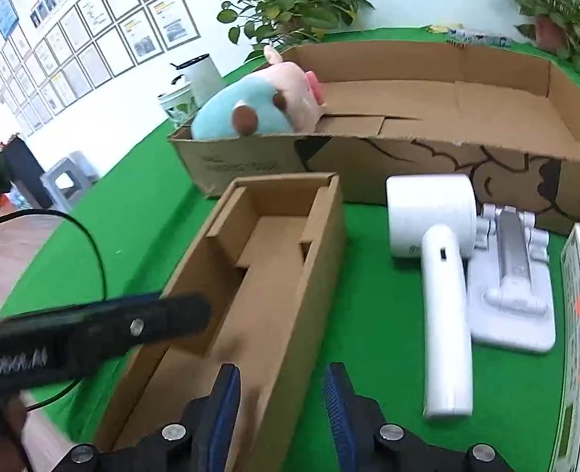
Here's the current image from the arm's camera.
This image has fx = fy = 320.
Operator: Estimate the camera's range to the point at x=199, y=136.
A. 84.5 cm
B. 16.0 cm
C. 27.9 cm
D. 48.6 cm
Robot: C
Operator: What's the distance from my viewpoint to the point at x=270, y=335?
A. 16.0 cm
B. 7.6 cm
Robot: A
Operator: Can you estimate how far the point at x=413, y=191 is from the point at x=121, y=65?
A. 662.6 cm
B. 202.2 cm
C. 1199.4 cm
D. 366.0 cm
Robot: B
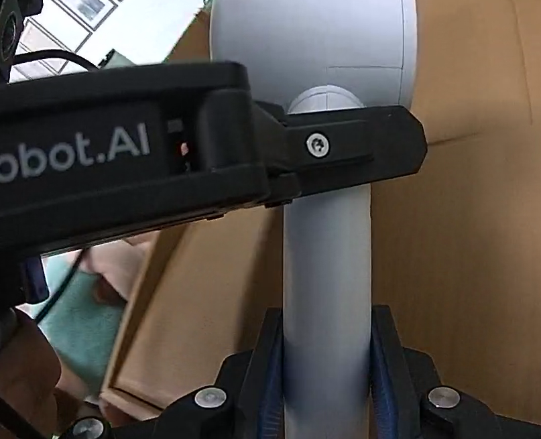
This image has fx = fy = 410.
Operator: Estimate the camera's range to the point at x=309, y=144.
A. 8.4 cm
B. 1.8 cm
C. 0.8 cm
D. 3.8 cm
Robot: A
Operator: What's the distance from my viewpoint to the point at x=525, y=177?
A. 15.2 cm
B. 26.5 cm
Robot: A
Operator: Can you estimate how far the point at x=428, y=307 is from the point at x=365, y=306?
A. 7.1 cm
B. 3.6 cm
Robot: A
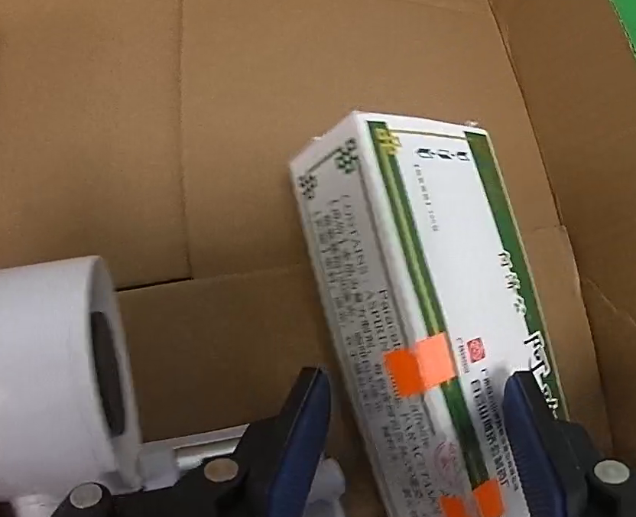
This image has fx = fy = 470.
Operator: Estimate the camera's range to the point at x=46, y=186.
A. 8.2 cm
B. 21.5 cm
C. 5.1 cm
D. 13.3 cm
Robot: D
Operator: What's the distance from my viewpoint to the point at x=215, y=176?
A. 50.4 cm
B. 8.4 cm
C. 15.2 cm
D. 27.7 cm
Robot: C
Operator: Can you estimate how far the point at x=355, y=141 is from the point at x=598, y=196?
A. 50.5 cm
B. 13.6 cm
C. 32.6 cm
D. 21.0 cm
Robot: B
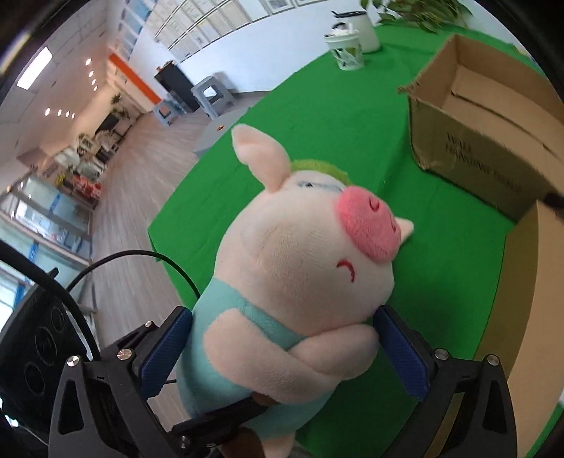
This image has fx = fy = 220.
Operator: Estimate the camera's range to the point at x=284, y=373.
A. 7.2 cm
B. 13.4 cm
Robot: A
Operator: What's the distance from my viewpoint to the point at x=333, y=410?
A. 52.3 cm
B. 14.8 cm
C. 27.8 cm
Robot: B
Operator: Can you estimate how far the point at x=139, y=208 is from the point at x=333, y=410?
A. 120.8 cm
B. 265.0 cm
C. 55.1 cm
D. 581.2 cm
Robot: B
